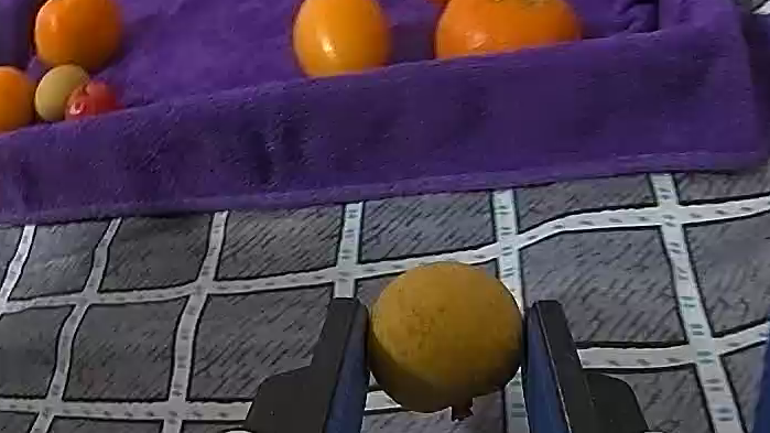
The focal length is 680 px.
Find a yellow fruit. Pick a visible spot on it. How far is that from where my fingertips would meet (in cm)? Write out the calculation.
Where the fingertips would meet: at (451, 333), depth ≈ 12.9 cm
Yellow fruit: at (444, 350), depth ≈ 10.6 cm
Forward = object depth − fingertip depth = 10.6 − 12.9 = -2.3 cm
Right of the fingertips ≈ -0.1 cm
Down from the fingertips ≈ -0.4 cm
Total distance = √(forward² + right² + down²) = √((-2.3)² + (-0.1)² + (-0.4)²) = 2.3 cm
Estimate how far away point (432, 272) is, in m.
0.115
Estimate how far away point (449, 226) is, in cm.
17.8
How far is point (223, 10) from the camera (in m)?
0.290
